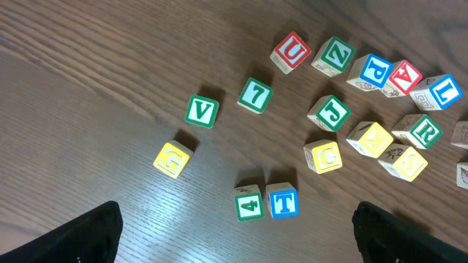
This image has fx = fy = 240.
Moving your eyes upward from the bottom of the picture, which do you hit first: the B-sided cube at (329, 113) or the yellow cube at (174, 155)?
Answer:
the yellow cube
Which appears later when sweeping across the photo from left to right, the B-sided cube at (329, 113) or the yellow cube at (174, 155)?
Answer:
the B-sided cube
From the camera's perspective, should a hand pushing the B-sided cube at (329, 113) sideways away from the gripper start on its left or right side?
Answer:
left
